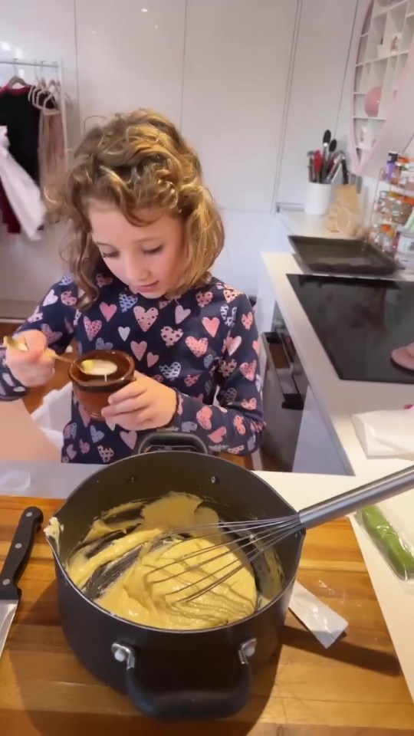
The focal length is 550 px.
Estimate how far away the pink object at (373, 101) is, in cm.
202.7
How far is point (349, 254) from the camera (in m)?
1.746
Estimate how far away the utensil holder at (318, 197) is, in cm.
244.3
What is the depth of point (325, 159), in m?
2.500
